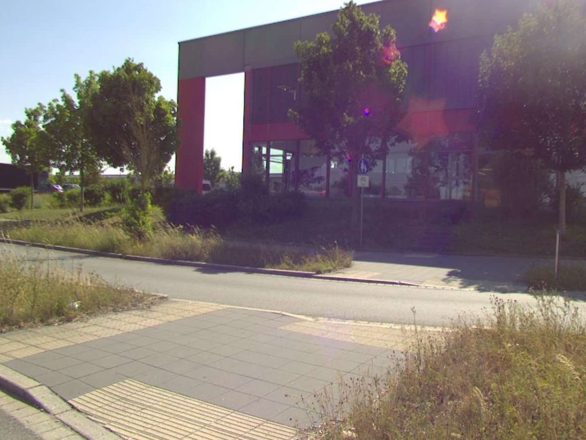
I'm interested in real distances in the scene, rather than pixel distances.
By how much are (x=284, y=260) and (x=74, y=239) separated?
8.49 meters

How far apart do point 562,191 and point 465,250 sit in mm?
6103

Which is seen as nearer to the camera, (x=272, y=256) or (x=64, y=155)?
(x=272, y=256)

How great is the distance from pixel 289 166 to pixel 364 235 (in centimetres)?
1518

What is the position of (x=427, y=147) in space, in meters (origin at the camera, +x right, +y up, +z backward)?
(8.60, 4.49, -31.20)

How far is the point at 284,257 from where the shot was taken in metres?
13.1

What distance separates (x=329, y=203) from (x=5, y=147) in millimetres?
21201

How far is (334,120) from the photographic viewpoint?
2085 centimetres

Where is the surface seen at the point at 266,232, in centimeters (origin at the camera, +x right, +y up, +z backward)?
(-111, -50, -2145)

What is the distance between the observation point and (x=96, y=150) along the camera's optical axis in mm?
25786

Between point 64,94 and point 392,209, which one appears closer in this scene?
point 392,209

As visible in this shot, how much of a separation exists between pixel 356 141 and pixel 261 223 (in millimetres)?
5693

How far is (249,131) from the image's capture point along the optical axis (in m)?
32.1

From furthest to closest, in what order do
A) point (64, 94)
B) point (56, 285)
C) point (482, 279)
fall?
point (64, 94)
point (482, 279)
point (56, 285)

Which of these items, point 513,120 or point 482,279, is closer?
point 482,279

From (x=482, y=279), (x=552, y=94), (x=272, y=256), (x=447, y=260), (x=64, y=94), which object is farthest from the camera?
(x=64, y=94)

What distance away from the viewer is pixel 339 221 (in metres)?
22.0

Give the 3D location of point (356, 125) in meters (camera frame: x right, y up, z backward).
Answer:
(2.39, 3.39, -18.28)

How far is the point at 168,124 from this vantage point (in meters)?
25.8

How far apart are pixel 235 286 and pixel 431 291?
12.7 ft

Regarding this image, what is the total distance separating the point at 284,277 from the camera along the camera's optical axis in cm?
1169

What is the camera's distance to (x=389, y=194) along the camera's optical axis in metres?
28.8

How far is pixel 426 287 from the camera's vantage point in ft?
33.6
